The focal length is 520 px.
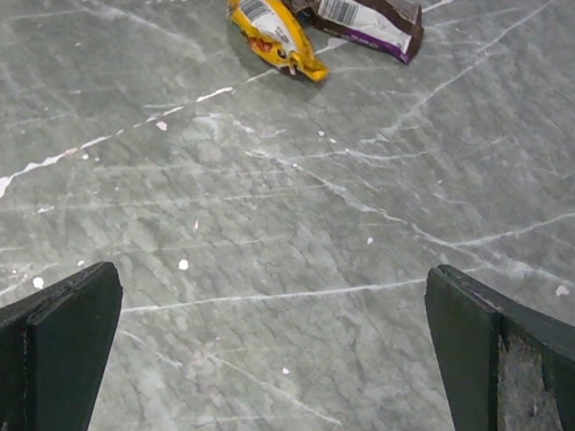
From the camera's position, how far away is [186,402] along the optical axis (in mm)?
320

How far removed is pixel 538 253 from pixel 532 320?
1.009 feet

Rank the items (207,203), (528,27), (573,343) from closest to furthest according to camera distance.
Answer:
(573,343), (207,203), (528,27)

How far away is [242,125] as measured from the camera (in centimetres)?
39.9

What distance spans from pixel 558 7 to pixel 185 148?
14.51 inches

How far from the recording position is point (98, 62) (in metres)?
0.413

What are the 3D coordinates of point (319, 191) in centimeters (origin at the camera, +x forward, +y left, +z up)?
(38.2, -2.4, 1.7)

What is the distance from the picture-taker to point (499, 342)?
0.101 metres

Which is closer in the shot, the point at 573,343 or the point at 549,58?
the point at 573,343

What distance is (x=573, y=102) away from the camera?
0.432 meters

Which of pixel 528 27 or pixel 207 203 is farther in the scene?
pixel 528 27

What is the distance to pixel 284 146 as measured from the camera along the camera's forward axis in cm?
39.5

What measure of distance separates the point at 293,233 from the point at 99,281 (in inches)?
9.50

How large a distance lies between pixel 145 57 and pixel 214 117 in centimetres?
8.0

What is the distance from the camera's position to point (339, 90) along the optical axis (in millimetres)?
419

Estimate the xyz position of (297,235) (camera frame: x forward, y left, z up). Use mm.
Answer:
(368, -7, -14)

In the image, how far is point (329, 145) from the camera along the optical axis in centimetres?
39.8

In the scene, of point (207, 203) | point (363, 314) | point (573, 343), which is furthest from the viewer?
point (207, 203)

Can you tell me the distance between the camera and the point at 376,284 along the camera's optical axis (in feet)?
1.175

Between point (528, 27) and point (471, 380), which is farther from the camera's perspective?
point (528, 27)

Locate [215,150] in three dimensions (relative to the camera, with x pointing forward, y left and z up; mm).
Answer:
(389, 54, 48)

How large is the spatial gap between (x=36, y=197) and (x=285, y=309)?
0.630ft

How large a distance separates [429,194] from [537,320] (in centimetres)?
29.5
